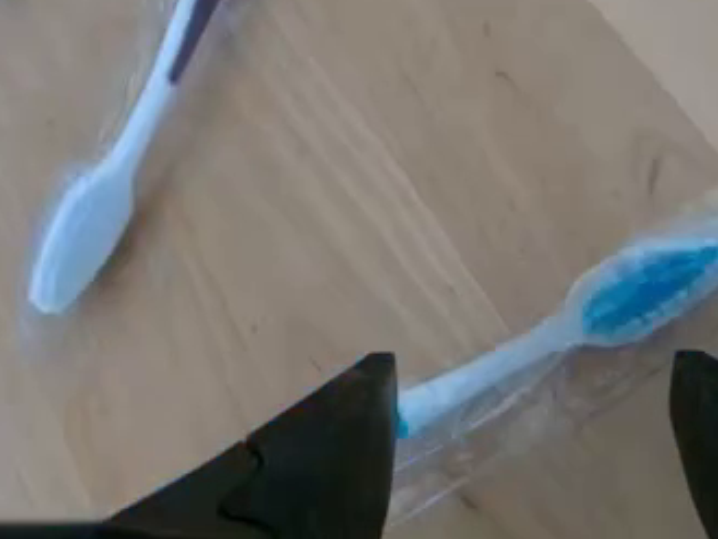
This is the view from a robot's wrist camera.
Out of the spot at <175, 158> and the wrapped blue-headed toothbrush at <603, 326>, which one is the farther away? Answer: The spot at <175, 158>
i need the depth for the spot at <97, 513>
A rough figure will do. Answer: About 157 millimeters
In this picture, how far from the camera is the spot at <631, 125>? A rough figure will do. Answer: About 122 millimeters
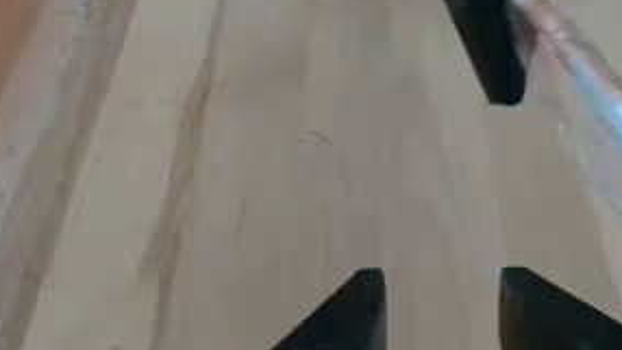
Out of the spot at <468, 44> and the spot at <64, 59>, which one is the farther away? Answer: The spot at <64, 59>
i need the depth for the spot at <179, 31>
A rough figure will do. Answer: About 378 millimeters
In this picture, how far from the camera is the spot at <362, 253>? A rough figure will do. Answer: About 294 millimeters
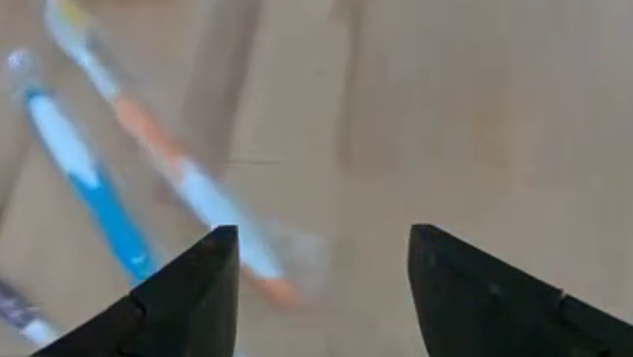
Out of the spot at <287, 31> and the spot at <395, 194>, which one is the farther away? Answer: The spot at <287, 31>
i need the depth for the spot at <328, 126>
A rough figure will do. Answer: About 222 millimeters
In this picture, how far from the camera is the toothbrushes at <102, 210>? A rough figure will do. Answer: About 215 millimeters
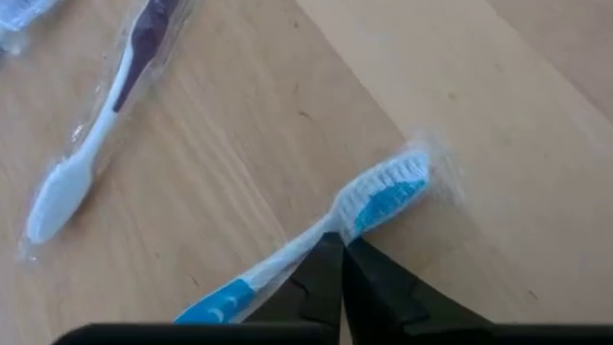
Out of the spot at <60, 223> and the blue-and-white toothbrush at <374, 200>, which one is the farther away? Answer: The spot at <60, 223>
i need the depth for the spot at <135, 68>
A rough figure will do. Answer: About 139 millimeters
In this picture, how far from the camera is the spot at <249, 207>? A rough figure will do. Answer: About 121 millimeters
